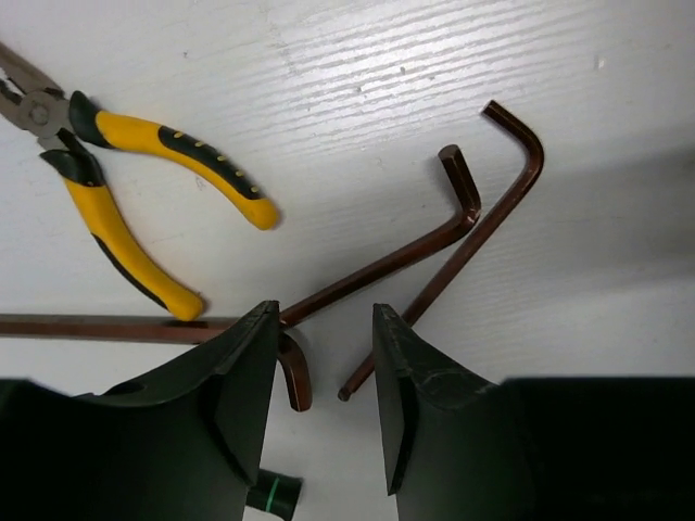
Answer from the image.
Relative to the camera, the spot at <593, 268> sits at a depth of 18.0 cm.
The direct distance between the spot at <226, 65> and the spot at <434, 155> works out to 9.4 cm.
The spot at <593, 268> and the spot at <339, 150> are 11.9 cm apart.
